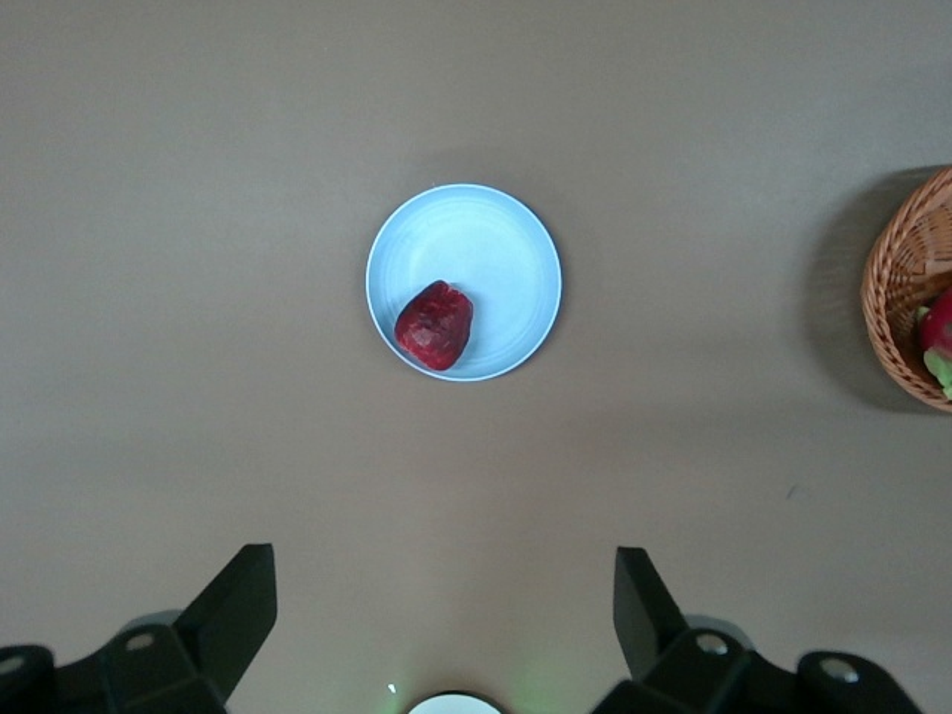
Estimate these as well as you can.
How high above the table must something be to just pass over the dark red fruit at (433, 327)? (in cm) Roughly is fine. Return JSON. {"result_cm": 7}
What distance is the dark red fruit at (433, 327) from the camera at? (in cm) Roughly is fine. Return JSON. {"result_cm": 55}
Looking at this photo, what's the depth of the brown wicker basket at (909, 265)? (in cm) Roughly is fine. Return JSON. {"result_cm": 55}
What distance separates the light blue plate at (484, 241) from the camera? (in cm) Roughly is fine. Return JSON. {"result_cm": 59}
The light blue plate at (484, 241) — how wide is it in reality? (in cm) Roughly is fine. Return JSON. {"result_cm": 20}
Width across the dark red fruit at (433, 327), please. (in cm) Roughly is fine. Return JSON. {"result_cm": 8}
